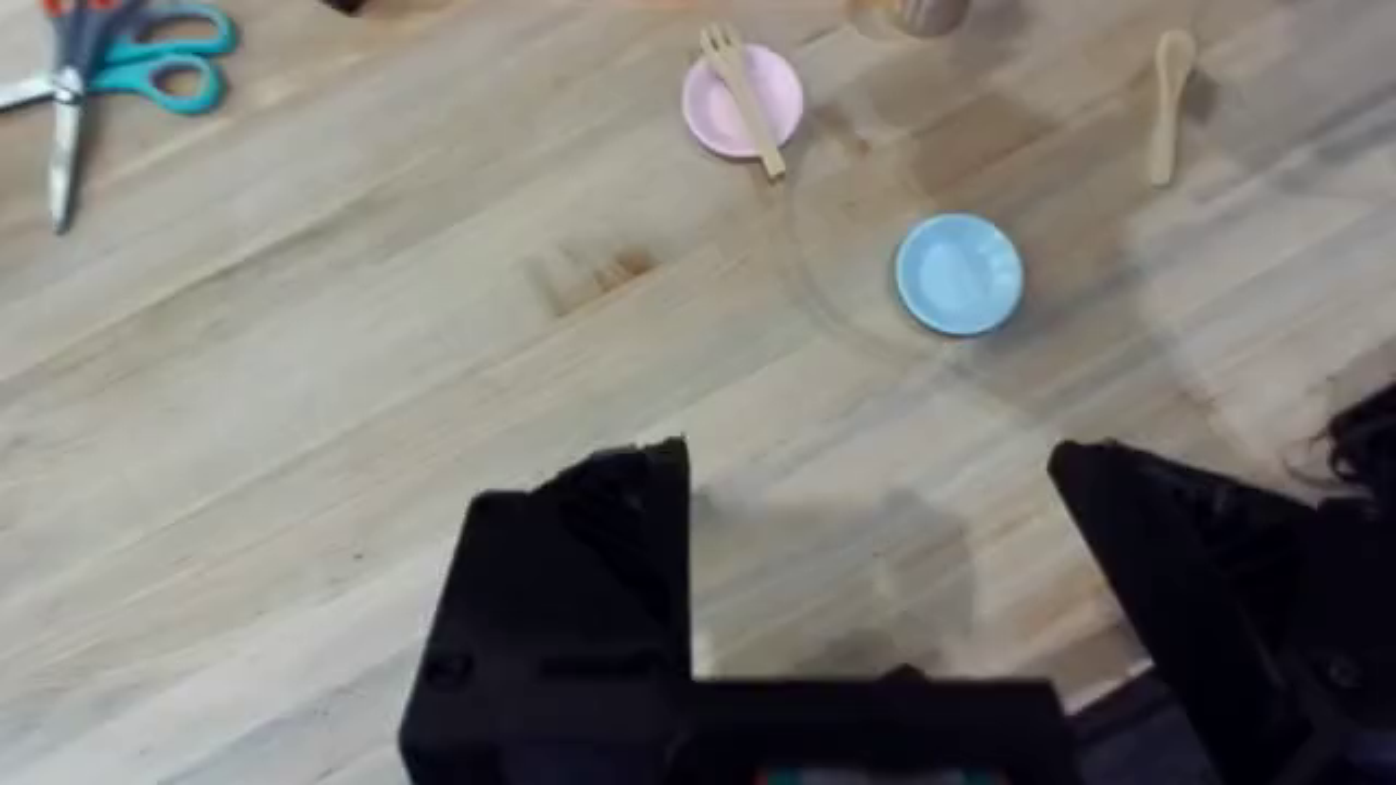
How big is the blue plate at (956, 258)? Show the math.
Actual size ≈ 7.9 cm
Edges: (897, 274), (1024, 274)
Size in pixels = 1024 - 897 = 127 px
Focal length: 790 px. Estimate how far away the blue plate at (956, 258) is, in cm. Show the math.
Depth = focal length · actual size / size in pixels = 790 · 7.9 / 127 = 49.1 cm
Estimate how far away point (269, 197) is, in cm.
52.9
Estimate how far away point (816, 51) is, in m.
0.54
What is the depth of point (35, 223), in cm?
52.9
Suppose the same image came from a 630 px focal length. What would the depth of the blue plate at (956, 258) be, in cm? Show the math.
Depth = focal length · actual size / size in pixels = 630 · 7.9 / 127 = 39.2 cm
